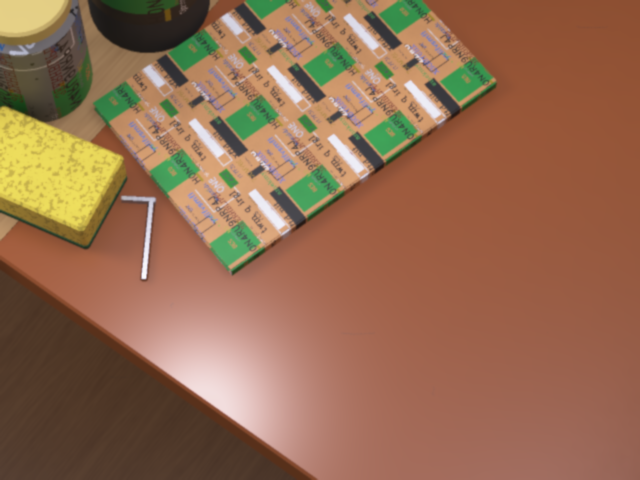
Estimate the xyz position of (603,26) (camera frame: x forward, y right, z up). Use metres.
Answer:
(1.309, 0.205, 0.155)

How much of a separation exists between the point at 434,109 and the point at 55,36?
272mm

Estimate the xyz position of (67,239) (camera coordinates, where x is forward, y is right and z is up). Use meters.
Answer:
(1.229, -0.172, 0.000)

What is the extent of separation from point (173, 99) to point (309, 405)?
24.1 cm

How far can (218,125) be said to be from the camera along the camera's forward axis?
1.26m

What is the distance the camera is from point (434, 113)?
49.87 inches

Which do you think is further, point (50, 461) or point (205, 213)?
point (50, 461)

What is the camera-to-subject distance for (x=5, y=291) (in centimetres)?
219.1

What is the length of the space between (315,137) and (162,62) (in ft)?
0.40

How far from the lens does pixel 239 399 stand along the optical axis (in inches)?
46.94

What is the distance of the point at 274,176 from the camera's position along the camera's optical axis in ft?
4.09

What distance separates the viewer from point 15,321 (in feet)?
7.14

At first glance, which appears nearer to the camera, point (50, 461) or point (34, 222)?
point (34, 222)

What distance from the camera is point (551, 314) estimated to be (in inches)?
48.00

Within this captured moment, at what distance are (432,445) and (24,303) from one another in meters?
1.09

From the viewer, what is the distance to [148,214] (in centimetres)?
123.9
